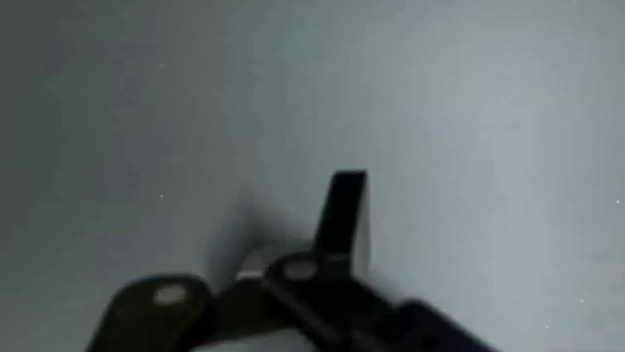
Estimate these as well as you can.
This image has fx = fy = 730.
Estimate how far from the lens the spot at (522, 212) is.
About 23.2 in.
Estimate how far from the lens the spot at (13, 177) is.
About 26.1 in.
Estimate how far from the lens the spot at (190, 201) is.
About 25.2 in.
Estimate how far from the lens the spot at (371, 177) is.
About 23.7 in.
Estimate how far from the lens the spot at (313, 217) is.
About 24.6 in.
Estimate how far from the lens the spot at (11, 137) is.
About 25.5 in.
